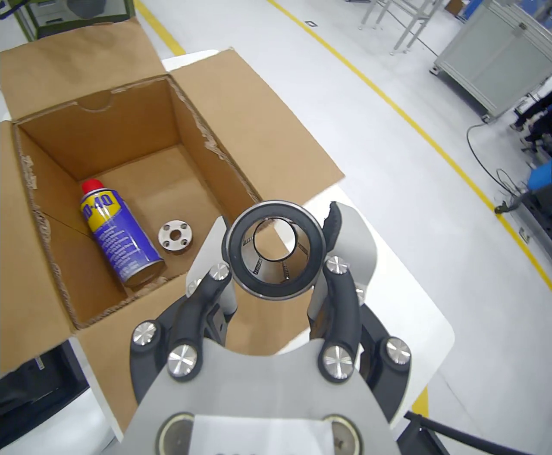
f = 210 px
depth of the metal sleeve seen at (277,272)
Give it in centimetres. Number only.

11.2

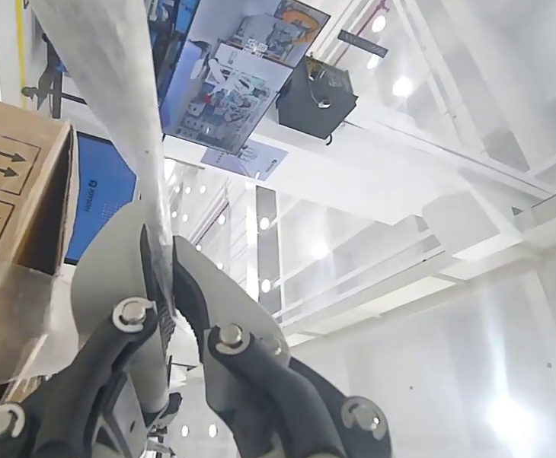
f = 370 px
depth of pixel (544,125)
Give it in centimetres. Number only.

445.5

